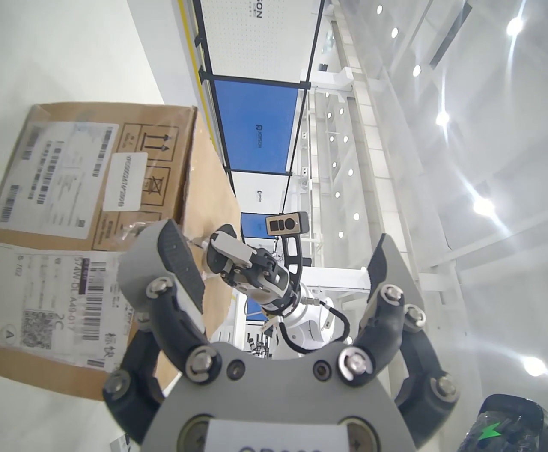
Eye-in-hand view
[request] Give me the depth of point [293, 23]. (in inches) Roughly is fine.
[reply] ~66 inches.
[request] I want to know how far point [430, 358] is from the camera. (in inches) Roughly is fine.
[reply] ~3 inches.
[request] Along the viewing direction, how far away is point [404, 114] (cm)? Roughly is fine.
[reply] ~478 centimetres.
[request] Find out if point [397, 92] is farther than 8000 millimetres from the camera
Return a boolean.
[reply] False
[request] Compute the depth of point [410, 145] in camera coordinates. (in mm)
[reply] ~4650 millimetres.
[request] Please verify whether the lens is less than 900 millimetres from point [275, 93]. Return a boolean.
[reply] False
